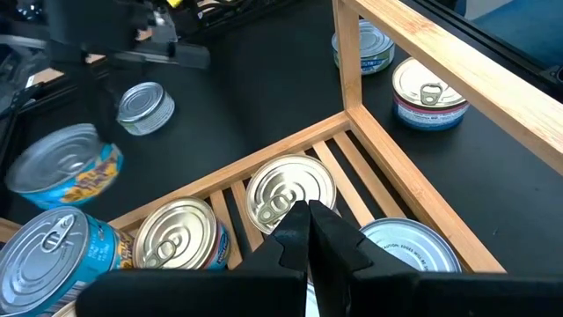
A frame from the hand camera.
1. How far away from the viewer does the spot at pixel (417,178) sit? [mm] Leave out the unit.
263
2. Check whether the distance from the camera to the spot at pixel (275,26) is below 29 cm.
No
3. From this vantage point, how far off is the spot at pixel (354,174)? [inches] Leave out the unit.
12.1
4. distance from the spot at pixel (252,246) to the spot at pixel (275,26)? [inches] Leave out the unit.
15.6
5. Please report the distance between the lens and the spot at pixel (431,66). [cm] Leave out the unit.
15.1
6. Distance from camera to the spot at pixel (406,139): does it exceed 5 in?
Yes
